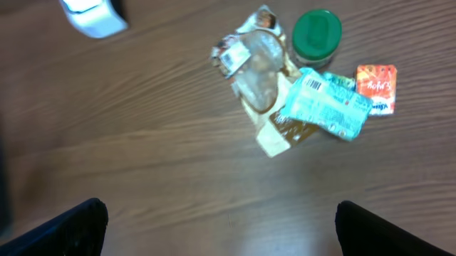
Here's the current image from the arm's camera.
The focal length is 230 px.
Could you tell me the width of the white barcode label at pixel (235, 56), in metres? ~0.049 m
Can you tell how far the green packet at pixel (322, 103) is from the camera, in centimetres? ~34.0 cm
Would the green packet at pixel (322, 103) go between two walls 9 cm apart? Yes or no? Yes
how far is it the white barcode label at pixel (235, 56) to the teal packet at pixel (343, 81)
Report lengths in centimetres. ~17.9 cm
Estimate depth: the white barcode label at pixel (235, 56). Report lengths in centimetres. ~40.2 cm
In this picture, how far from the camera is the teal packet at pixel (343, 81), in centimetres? ~36.0 cm
